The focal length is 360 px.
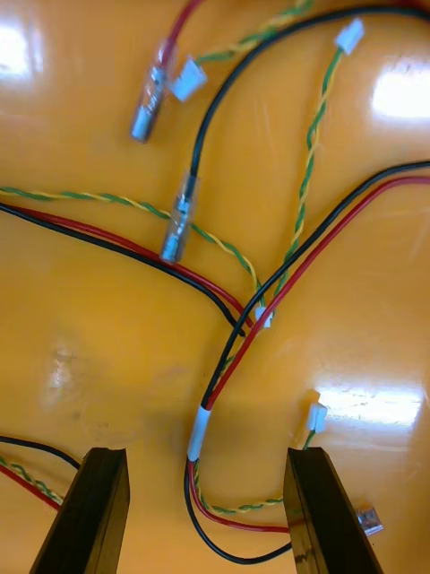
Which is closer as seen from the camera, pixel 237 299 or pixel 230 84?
pixel 230 84

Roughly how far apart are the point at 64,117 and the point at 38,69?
11 mm

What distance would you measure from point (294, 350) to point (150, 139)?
7.5 centimetres

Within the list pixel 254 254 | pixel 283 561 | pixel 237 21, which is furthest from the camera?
pixel 283 561

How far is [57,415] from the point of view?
4.79 inches

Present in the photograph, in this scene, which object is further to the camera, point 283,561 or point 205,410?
point 283,561

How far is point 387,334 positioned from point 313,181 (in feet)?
0.178

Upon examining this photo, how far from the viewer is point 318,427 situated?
12.3 centimetres

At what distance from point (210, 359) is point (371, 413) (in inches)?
2.39

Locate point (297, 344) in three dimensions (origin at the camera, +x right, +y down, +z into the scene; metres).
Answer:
(0.029, 0.018, 0.112)

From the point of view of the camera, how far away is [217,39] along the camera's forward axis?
8.0 centimetres

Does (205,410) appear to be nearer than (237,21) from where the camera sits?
No

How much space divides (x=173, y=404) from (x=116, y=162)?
0.078 metres

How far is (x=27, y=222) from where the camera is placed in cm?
9.6

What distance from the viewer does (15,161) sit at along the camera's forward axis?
90 mm

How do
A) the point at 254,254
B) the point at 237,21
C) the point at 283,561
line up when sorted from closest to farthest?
1. the point at 237,21
2. the point at 254,254
3. the point at 283,561

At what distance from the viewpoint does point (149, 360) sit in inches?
4.46

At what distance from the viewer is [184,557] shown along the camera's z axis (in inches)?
5.95

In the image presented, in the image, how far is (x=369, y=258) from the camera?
0.101 metres

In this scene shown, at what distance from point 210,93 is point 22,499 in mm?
157

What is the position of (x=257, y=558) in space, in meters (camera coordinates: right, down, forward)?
(0.021, 0.116, 0.149)

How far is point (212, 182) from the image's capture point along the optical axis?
0.093 metres

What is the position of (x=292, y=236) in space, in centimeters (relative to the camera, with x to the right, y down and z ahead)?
(2.4, -1.4, 9.8)
